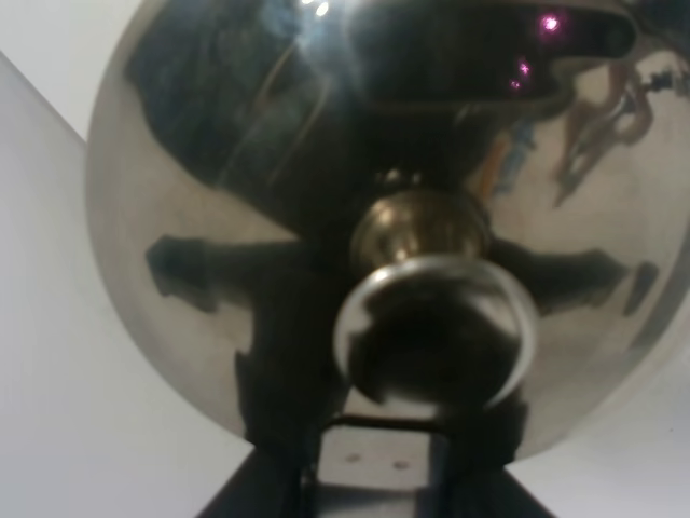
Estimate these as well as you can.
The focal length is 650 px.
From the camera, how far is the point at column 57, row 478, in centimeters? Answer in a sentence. Seen from the camera, the point at column 57, row 478 lies at a depth of 29.5 cm.
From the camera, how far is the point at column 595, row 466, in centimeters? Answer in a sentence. Seen from the camera, the point at column 595, row 466 lies at a depth of 25.2 cm.
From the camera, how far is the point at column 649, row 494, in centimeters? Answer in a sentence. Seen from the camera, the point at column 649, row 494 lies at a depth of 24.2 cm.
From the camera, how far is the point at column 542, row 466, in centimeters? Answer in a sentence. Seen from the camera, the point at column 542, row 466 lies at a depth of 27.0 cm.
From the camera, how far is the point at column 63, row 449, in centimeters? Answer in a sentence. Seen from the camera, the point at column 63, row 449 lies at a depth of 30.1 cm.
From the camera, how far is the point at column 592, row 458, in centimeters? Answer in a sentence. Seen from the camera, the point at column 592, row 458 lies at a depth of 25.1 cm.
